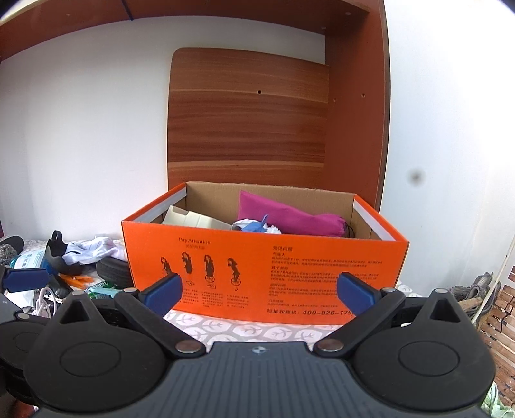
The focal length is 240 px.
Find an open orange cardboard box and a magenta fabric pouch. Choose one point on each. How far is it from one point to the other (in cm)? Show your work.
Open orange cardboard box: at (264, 260), depth ≈ 21.1 cm
Magenta fabric pouch: at (289, 219), depth ≈ 32.4 cm
Difference in the image plane ≈ 5.3 cm
Depth difference = 32.4 - 21.1 = 11.3 cm
Straight-line distance = √(difference in the image plane² + depth difference²) = √(5.3² + 11.3²) = 12.5 cm
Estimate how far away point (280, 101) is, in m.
0.423
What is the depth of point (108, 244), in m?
0.274
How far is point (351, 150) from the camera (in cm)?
39.8
